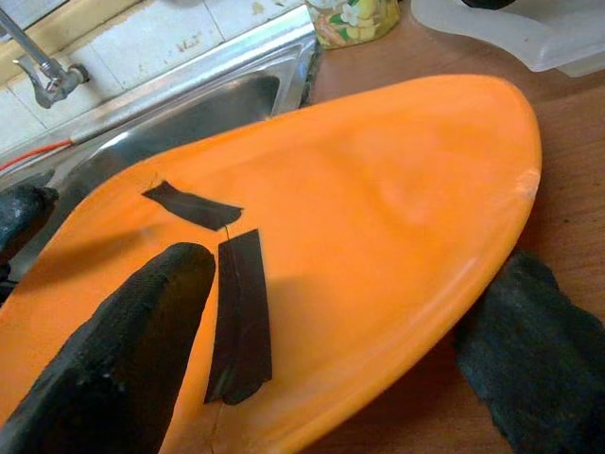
Pixel (98, 38) is how far from the camera (cm)?
The distance between the lens and pixel (98, 38) is 52.7 cm.

What is the depth value of pixel (213, 36) (cm)?
The photo places pixel (213, 36) at a depth of 50.0 cm.

How far off is pixel (196, 276) from pixel (213, 36) (cm)?
distance from pixel (213, 36) to pixel (196, 276) is roughly 49.3 cm

Looking at this photo, would you say pixel (196, 276) is nearer to the camera than pixel (72, 164)?
Yes

Guess how far pixel (524, 171) is from the lens. [cm]
Measured from the camera, pixel (524, 171) is 10.0 cm away.

Where along the depth axis is pixel (461, 259), counting from the camera (cm)?
The distance between the camera and pixel (461, 259) comes out to 8.7 cm.

